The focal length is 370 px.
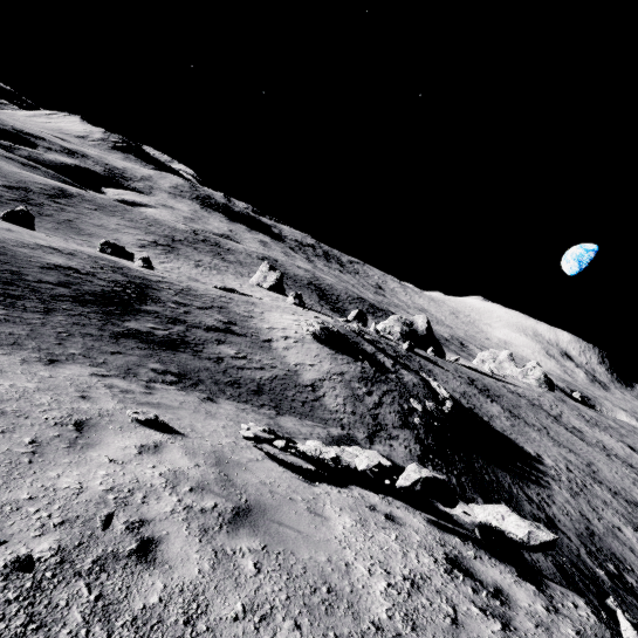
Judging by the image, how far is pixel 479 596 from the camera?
469 cm

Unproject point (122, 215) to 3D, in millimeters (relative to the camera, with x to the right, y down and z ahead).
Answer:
(-37695, -19880, 73867)

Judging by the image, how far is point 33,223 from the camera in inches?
1340

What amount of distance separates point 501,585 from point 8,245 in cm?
2089

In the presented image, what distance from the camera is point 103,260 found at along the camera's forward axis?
2313 centimetres

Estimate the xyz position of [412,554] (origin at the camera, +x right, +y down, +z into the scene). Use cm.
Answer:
(136, 339, 545)

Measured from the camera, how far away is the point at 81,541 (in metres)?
3.69

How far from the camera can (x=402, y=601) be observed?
14.3 feet

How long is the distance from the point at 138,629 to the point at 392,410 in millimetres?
20539

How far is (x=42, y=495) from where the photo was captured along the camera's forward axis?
415 cm

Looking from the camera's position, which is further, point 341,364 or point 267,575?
point 341,364

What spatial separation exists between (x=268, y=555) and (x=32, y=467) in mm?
2889

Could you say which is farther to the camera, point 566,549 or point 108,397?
point 566,549

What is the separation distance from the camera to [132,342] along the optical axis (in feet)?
43.1

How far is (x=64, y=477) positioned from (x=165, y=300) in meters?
17.1

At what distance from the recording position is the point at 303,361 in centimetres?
2249

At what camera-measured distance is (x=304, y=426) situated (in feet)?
44.4

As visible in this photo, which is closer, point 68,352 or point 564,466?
point 68,352

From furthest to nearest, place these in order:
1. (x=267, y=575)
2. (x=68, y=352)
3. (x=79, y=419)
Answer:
(x=68, y=352)
(x=79, y=419)
(x=267, y=575)

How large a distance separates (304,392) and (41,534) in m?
14.9

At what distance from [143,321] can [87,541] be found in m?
13.5

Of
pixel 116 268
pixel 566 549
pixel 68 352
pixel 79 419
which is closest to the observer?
pixel 79 419

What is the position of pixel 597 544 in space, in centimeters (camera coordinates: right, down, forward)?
(1542, 1248, 2028)
